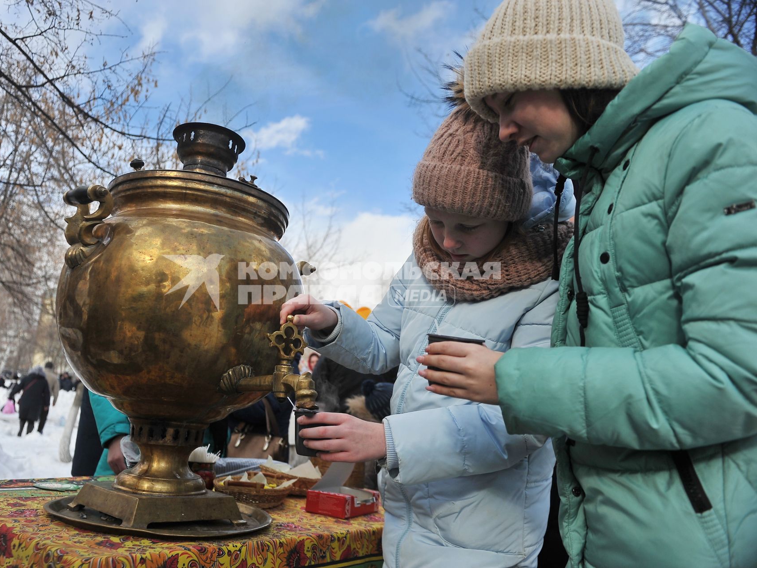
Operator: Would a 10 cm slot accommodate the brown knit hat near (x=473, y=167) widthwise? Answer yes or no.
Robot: no
